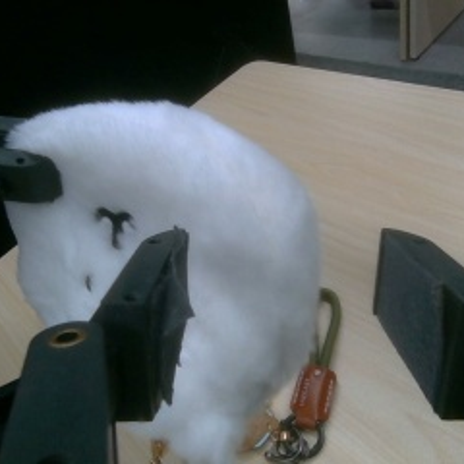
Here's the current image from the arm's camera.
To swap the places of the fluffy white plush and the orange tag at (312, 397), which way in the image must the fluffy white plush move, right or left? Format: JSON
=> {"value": "right"}
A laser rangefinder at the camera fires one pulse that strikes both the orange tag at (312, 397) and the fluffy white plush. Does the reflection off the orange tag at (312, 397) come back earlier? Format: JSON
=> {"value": "no"}
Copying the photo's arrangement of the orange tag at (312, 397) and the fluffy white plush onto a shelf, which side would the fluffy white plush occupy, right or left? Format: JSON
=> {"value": "left"}
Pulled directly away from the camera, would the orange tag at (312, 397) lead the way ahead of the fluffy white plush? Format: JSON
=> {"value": "yes"}
